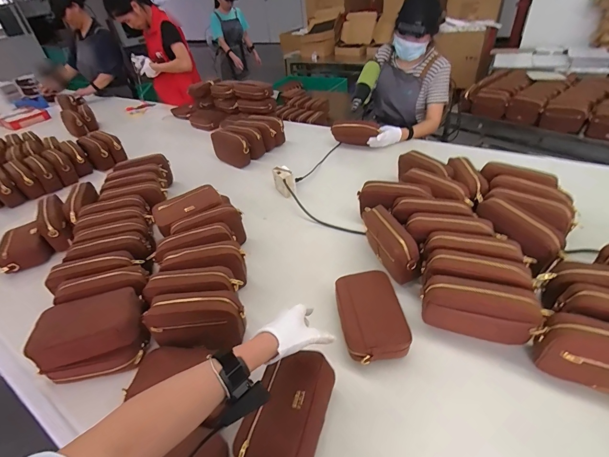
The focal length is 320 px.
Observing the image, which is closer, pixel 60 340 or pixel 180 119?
pixel 60 340

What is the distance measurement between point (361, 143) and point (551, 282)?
85.0cm

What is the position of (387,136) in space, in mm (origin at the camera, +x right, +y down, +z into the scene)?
(330, -368, 1270)

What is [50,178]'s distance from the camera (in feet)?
3.996

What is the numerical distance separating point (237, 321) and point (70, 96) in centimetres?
217.3

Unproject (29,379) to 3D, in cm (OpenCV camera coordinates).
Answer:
(-62.7, 34.3, 72.5)

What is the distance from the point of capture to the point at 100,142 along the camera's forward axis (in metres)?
1.319

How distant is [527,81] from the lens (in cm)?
183.0

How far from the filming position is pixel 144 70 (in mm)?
1947

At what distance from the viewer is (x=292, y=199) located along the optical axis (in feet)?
3.588

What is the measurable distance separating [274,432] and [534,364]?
471 mm

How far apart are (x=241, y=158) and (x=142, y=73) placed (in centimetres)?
116.9

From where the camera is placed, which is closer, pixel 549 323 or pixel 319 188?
pixel 549 323

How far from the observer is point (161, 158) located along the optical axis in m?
1.182

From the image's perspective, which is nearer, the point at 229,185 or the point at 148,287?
the point at 148,287

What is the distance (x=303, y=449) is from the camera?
1.520 feet

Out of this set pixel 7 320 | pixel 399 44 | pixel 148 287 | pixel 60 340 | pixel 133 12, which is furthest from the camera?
pixel 133 12

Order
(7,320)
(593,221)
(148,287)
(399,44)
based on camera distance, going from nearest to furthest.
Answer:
(148,287) < (7,320) < (593,221) < (399,44)

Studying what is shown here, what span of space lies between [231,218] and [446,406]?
0.661 meters

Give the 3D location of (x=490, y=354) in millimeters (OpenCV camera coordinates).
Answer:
(359, 243, 616)

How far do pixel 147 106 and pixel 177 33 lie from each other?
494mm

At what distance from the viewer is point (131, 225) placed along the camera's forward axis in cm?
85.2

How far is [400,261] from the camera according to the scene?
27.52 inches
